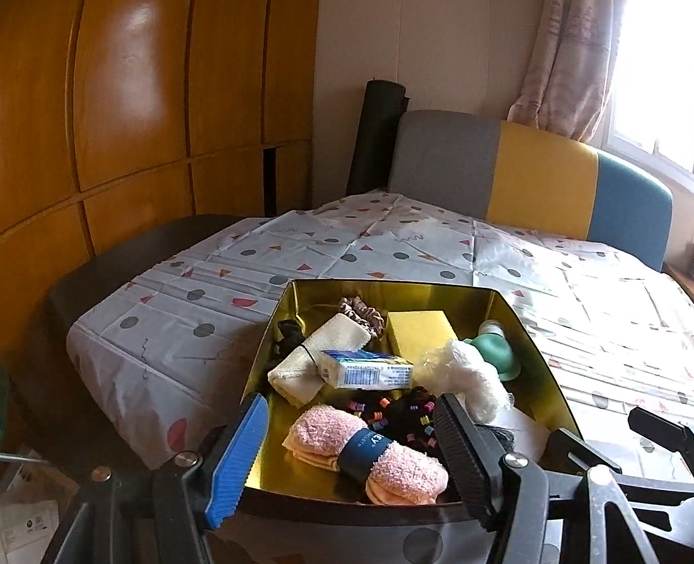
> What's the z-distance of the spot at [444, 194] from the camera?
Estimated at 103.9 cm.
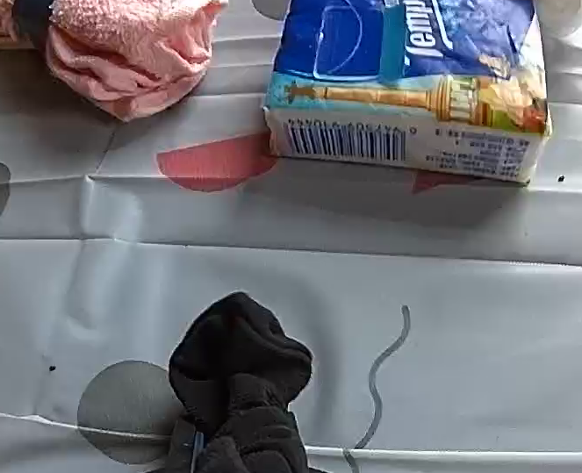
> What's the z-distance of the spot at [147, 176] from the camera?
Estimated at 15.8 cm.
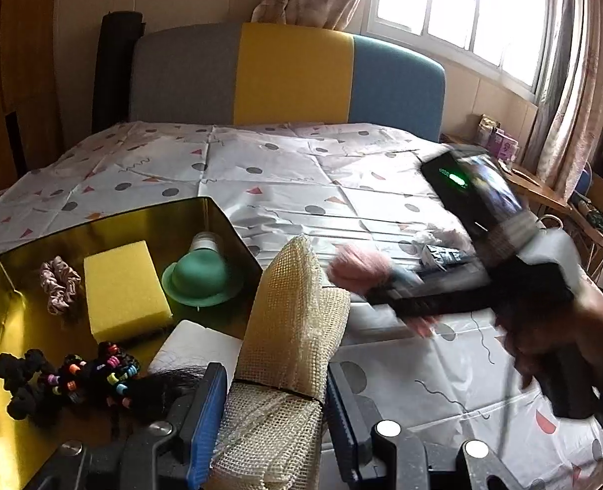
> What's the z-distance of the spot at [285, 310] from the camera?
Estimated at 11.3 cm.
